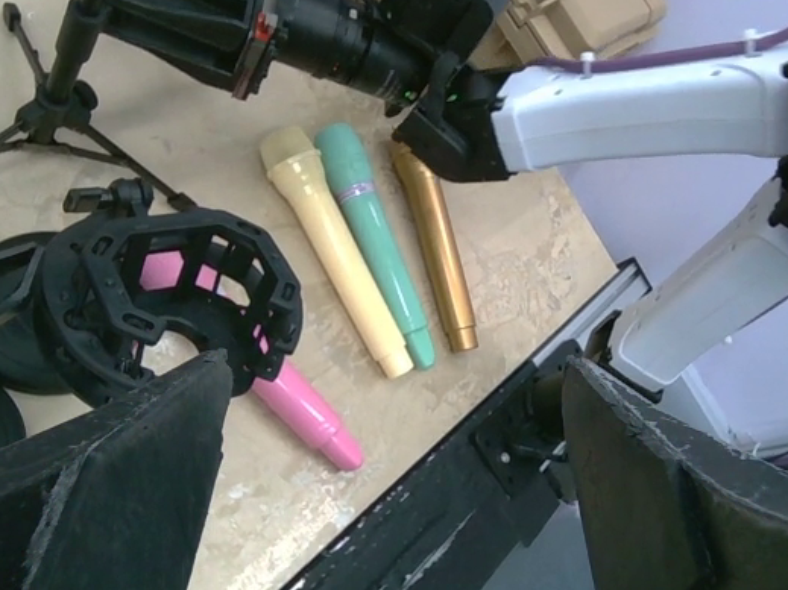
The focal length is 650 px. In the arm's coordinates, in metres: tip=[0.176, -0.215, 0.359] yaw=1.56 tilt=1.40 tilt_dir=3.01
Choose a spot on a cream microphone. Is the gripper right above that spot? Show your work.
Cream microphone: at (290, 156)
Going straight down, the gripper lands at: (88, 530)
Offset right in the picture ≈ 0.079 m
Offset up in the picture ≈ 0.293 m
Picture right, in the arm's axes = (cos(yaw), sin(yaw)) = (cos(1.56), sin(1.56)) = (0.011, 1.000)
Picture up, in the arm's axes = (-sin(yaw), cos(yaw)) = (-1.000, 0.011)
Move = offset right * picture right + offset up * picture up = 0.079 * (0.011, 1.000) + 0.293 * (-1.000, 0.011) = (-0.292, 0.082) m
Goal = tip + move = (0.176, -0.215) + (-0.292, 0.082) = (-0.116, -0.133) m
Length of the move = sqrt((-0.292)^2 + 0.082^2) = 0.303 m
Lined up (within 0.02 m)? 0.303 >= 0.02, so no
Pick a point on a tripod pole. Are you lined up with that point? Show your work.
Tripod pole: at (84, 12)
Going straight down, the gripper lands at: (88, 530)
Offset right in the picture ≈ -0.090 m
Offset up in the picture ≈ 0.237 m
Picture right, in the arm's axes = (cos(yaw), sin(yaw)) = (cos(1.56), sin(1.56)) = (0.011, 1.000)
Picture up, in the arm's axes = (-sin(yaw), cos(yaw)) = (-1.000, 0.011)
Move = offset right * picture right + offset up * picture up = -0.090 * (0.011, 1.000) + 0.237 * (-1.000, 0.011) = (-0.238, -0.087) m
Goal = tip + move = (0.176, -0.215) + (-0.238, -0.087) = (-0.062, -0.302) m
Length of the move = sqrt((-0.238)^2 + (-0.087)^2) = 0.253 m
Lined up (within 0.02 m)? 0.253 >= 0.02, so no
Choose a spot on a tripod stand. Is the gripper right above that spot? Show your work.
Tripod stand: at (61, 103)
Going straight down, the gripper lands at: (88, 530)
Offset right in the picture ≈ -0.088 m
Offset up in the picture ≈ 0.240 m
Picture right, in the arm's axes = (cos(yaw), sin(yaw)) = (cos(1.56), sin(1.56)) = (0.011, 1.000)
Picture up, in the arm's axes = (-sin(yaw), cos(yaw)) = (-1.000, 0.011)
Move = offset right * picture right + offset up * picture up = -0.088 * (0.011, 1.000) + 0.240 * (-1.000, 0.011) = (-0.241, -0.085) m
Goal = tip + move = (0.176, -0.215) + (-0.241, -0.085) = (-0.065, -0.300) m
Length of the move = sqrt((-0.241)^2 + (-0.085)^2) = 0.256 m
Lined up (within 0.02 m)? 0.256 >= 0.02, so no
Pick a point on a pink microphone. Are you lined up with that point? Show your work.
Pink microphone: at (299, 396)
Going straight down, the gripper lands at: (88, 530)
Offset right in the picture ≈ 0.116 m
Offset up in the picture ≈ 0.098 m
Picture right, in the arm's axes = (cos(yaw), sin(yaw)) = (cos(1.56), sin(1.56)) = (0.011, 1.000)
Picture up, in the arm's axes = (-sin(yaw), cos(yaw)) = (-1.000, 0.011)
Move = offset right * picture right + offset up * picture up = 0.116 * (0.011, 1.000) + 0.098 * (-1.000, 0.011) = (-0.097, 0.117) m
Goal = tip + move = (0.176, -0.215) + (-0.097, 0.117) = (0.079, -0.098) m
Length of the move = sqrt((-0.097)^2 + 0.117^2) = 0.152 m
Lined up (within 0.02 m)? 0.152 >= 0.02, so no
